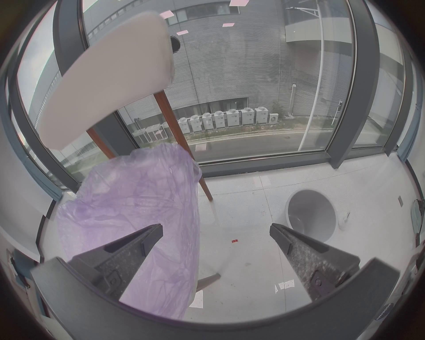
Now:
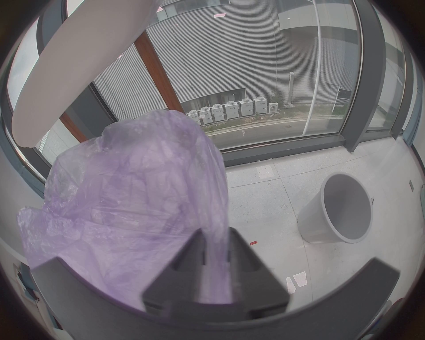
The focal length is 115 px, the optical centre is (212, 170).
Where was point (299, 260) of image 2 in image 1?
[273, 259]
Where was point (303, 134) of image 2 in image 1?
[291, 150]
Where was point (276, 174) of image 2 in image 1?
[261, 185]
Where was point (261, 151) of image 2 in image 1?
[250, 164]
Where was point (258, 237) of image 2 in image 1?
[239, 236]
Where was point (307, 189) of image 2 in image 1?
[287, 200]
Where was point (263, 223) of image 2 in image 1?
[244, 225]
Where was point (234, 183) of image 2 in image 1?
[223, 190]
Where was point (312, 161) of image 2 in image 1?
[296, 176]
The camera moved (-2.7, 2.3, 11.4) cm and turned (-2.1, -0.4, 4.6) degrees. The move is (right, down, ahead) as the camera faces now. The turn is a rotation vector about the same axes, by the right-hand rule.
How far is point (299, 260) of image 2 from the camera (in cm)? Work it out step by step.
Match in image 1: (273, 259)
Lens distortion: too large to triangulate
Depth by eye ≈ 31.3 cm
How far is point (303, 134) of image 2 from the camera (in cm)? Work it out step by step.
Match in image 1: (291, 150)
Lens distortion: too large to triangulate
Depth by eye ≈ 59.2 cm
